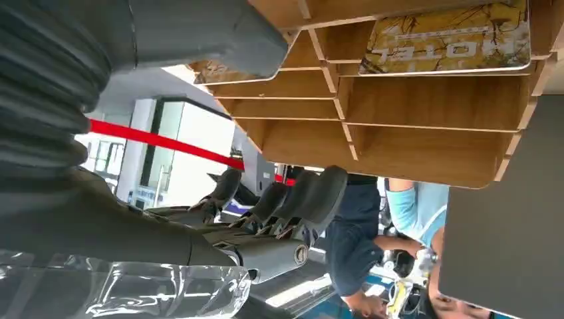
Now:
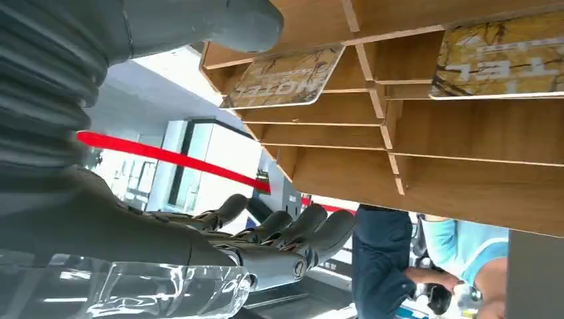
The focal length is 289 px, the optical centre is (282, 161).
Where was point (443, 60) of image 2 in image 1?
[371, 45]
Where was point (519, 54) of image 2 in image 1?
[421, 42]
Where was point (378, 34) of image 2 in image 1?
[325, 22]
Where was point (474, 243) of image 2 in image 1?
[432, 209]
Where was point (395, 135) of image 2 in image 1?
[347, 107]
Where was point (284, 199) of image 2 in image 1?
[258, 176]
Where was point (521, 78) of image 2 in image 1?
[418, 60]
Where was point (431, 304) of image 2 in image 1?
[397, 268]
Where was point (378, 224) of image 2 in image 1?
[349, 197]
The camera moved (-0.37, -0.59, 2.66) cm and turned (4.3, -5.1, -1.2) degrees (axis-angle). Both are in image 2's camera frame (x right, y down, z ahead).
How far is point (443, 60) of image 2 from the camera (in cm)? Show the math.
In image 1: (371, 45)
Lens distortion: small
Without the rotation = (371, 45) rotated by (-4.3, 5.1, 1.2) degrees = (399, 68)
Shift in x = 399 - 443 = -44 px
Pixels from centre = 399 - 282 = 117 px
Depth = (focal length * move right - pixels from centre * move ahead) / shift = (289 * (-0.37) - 117 * 2.66) / (-44) = (-106.93 - 311.22) / (-44) = -418.15 / (-44) = 9.5 cm
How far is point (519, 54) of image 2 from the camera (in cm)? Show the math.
In image 1: (421, 42)
Lens distortion: small
Without the rotation = (421, 42) rotated by (-4.3, 5.1, 1.2) degrees = (452, 65)
Shift in x = 452 - 519 = -67 px
Pixels from centre = 452 - 282 = 170 px
Depth = (focal length * move right - pixels from centre * move ahead) / shift = (289 * (-0.37) - 170 * 2.66) / (-67) = (-106.93 - 452.2) / (-67) = -559.13 / (-67) = 8.3 cm
